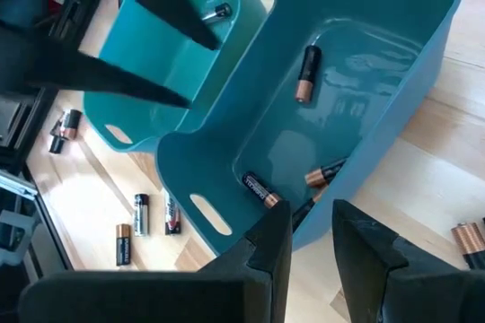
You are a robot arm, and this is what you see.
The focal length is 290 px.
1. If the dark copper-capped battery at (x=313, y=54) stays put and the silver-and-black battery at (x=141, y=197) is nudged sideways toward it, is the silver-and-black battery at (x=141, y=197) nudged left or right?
Right
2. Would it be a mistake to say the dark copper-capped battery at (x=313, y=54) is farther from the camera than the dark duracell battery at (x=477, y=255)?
No
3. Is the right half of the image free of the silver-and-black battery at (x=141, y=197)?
Yes
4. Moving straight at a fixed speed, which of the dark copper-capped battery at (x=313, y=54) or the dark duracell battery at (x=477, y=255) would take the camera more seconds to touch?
The dark copper-capped battery
